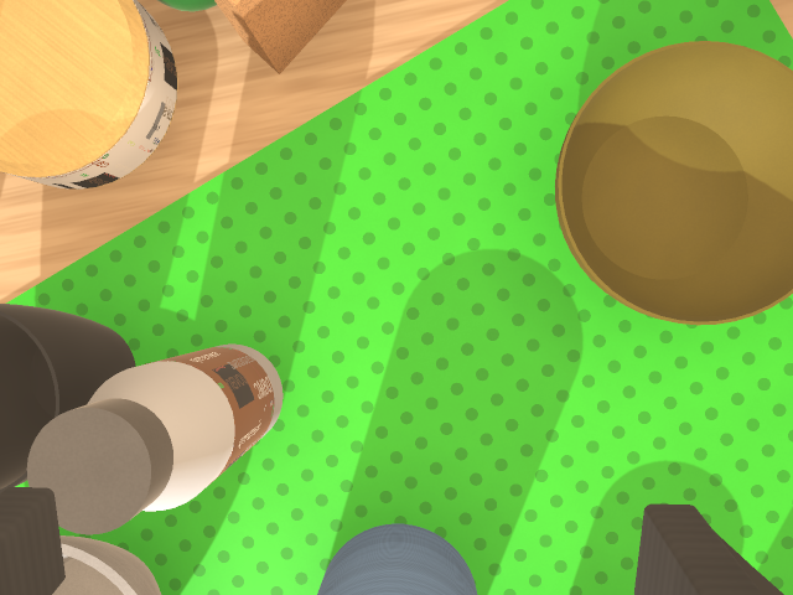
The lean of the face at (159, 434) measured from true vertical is 1°.
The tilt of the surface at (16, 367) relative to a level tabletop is 77°.
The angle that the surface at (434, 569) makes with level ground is 90°.
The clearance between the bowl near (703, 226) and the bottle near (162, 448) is 12cm.
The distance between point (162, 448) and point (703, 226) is 21cm.
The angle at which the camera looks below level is 88°.
